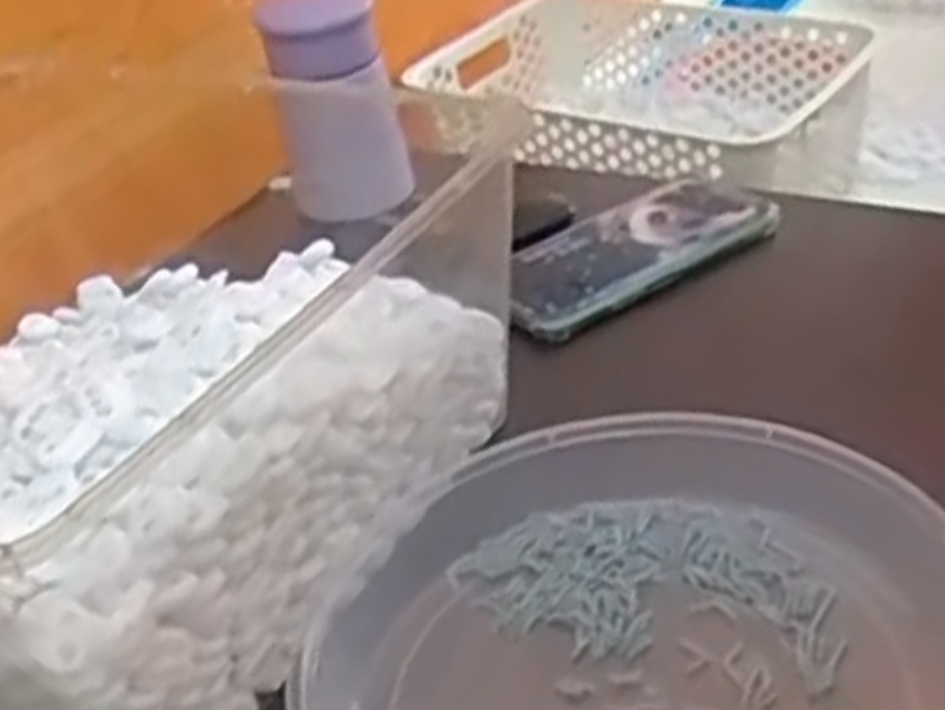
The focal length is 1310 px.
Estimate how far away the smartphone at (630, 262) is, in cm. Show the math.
Edge pixels: (516, 328), (769, 199)
Actual size parallel to the image plane ≈ 15.4 cm
Size in pixels = sqrt((769 - 516)^2 + (328 - 199)^2) = 284 px
Distance = focal length * actual size / size in pixels = 1310 * 15.4 / 284 = 71.0 cm
